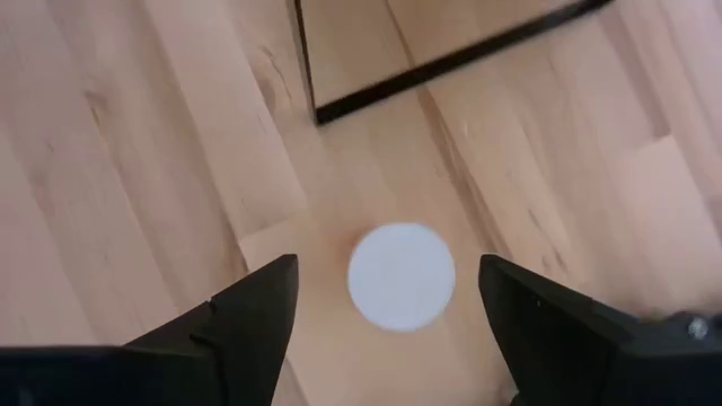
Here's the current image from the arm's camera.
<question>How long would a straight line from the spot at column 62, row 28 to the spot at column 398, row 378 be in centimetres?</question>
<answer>27.8 cm.</answer>
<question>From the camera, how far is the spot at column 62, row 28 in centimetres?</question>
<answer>20.6 cm.</answer>
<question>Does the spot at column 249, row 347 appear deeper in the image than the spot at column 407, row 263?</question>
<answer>Nope.</answer>
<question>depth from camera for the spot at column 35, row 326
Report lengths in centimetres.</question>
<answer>19.8 cm.</answer>
